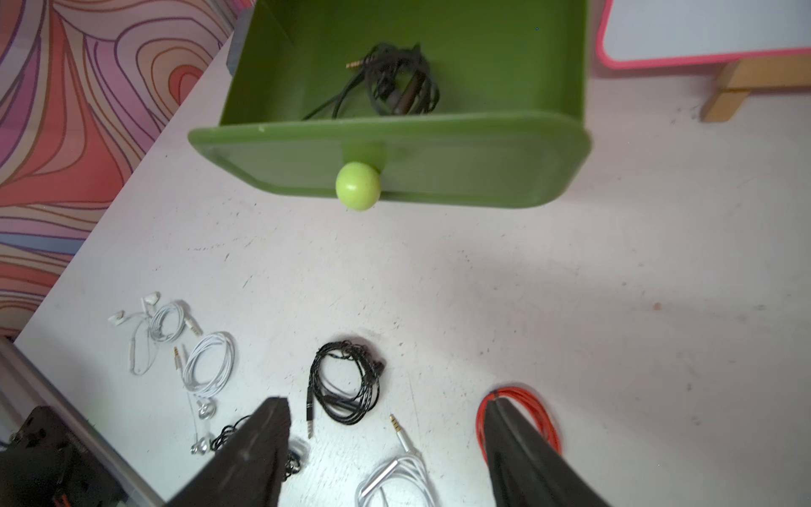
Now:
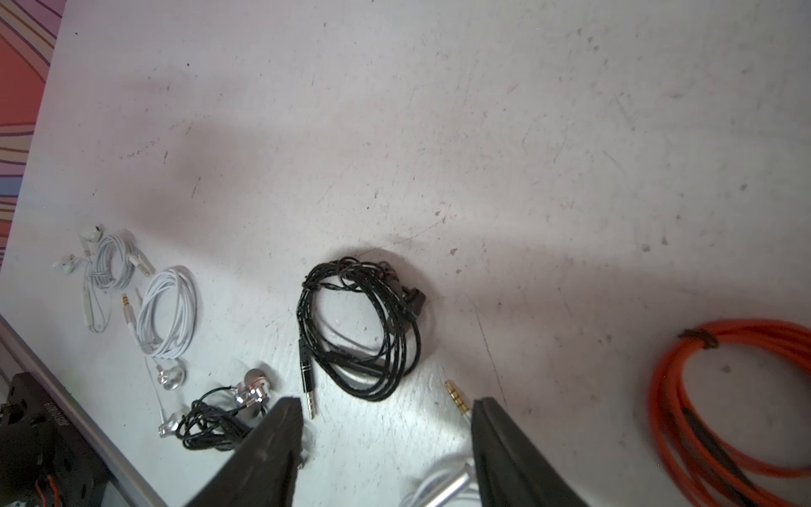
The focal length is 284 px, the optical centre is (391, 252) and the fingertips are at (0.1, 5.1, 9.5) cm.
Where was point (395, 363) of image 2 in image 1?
[364, 403]
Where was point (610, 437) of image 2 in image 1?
[463, 444]
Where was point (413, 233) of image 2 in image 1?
[381, 331]
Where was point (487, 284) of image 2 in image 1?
[415, 363]
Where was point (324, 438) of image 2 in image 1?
[315, 452]
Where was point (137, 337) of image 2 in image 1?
[182, 379]
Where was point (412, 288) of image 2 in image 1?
[378, 361]
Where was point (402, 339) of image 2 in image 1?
[370, 389]
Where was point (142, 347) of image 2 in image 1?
[186, 387]
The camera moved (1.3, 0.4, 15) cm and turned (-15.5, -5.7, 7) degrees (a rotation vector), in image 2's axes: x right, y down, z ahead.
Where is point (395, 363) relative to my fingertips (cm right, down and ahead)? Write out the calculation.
Same point in image 1: (364, 403)
Lens distortion: small, but non-square pixels can throw off triangulation
Depth by eye ~ 14.3 cm
Right of the camera ~ 0.2 cm
Down from the camera ~ 5.2 cm
Offset = (right, down, depth) - fingertips = (0.2, 5.2, 14.3) - (0.1, 5.1, 9.5) = (0.1, 0.1, 4.8) cm
Between the fingers? no
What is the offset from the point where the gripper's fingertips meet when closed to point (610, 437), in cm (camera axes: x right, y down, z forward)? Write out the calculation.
Same point in image 1: (463, 444)
Lens distortion: small
Corrected for the turn = (463, 444) rotated by (15.5, 5.7, -7) degrees = (499, 341)
Disparity in x = 499 - 610 = -111 px
Pixels from centre = 499 - 391 = 108 px
Depth = (focal length * move right - pixels from centre * move ahead) / disparity = (284 * 1.3 - 108 * 15) / (-111) = (369.2 - 1620) / (-111) = -1250.8 / (-111) = 11.3 cm
Right of the camera ~ 8.8 cm
Down from the camera ~ 6.9 cm
Offset = (right, down, depth) - fingertips = (8.8, 6.9, 11.3) - (0.1, 5.1, 9.5) = (8.7, 1.8, 1.8) cm
Between the fingers? no
